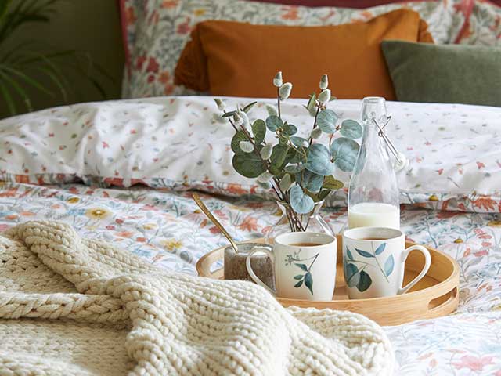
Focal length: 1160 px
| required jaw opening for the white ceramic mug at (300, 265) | 0.12 meters |
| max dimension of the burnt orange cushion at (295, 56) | 0.58 meters |
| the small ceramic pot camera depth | 1.60 meters |
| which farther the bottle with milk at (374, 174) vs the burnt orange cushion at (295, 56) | the burnt orange cushion |
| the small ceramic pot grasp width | 0.07 meters |
